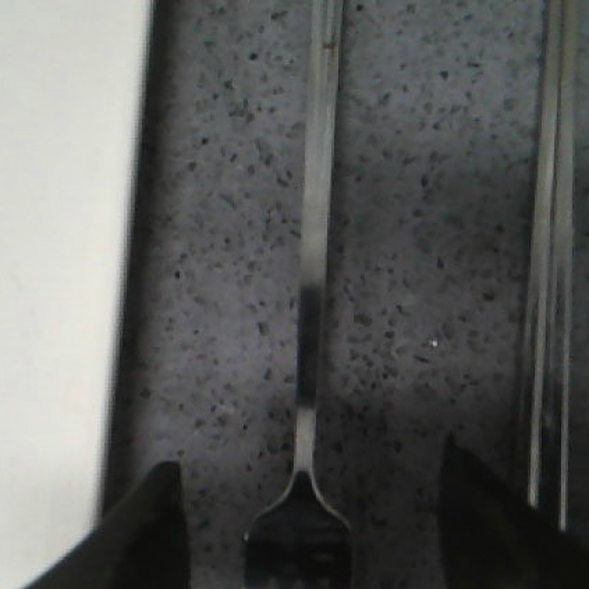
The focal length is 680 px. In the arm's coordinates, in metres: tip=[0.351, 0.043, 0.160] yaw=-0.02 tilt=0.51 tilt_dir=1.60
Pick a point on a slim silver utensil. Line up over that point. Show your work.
Slim silver utensil: at (297, 574)
Going straight down, the gripper lands at: (322, 485)
Gap right in the image ≈ -0.006 m
Gap up in the image ≈ -0.018 m
Image right, in the arm's axes = (cos(yaw), sin(yaw)) = (cos(-0.02), sin(-0.02)) = (1.000, -0.020)
Image up, in the arm's axes = (-sin(yaw), cos(yaw)) = (0.020, 1.000)
Move = gap right × image right + gap up × image up = -0.006 × (1.000, -0.020) + (-0.018) × (0.020, 1.000) = (-0.006, -0.018) m
New position = tip + move = (0.351, 0.043) + (-0.006, -0.018) = (0.345, 0.025) m
Distance to move = √((-0.006)² + (-0.018)²) = 0.019 m
Lined up before the move (within 0.02 m)? 0.019 < 0.02, so yes
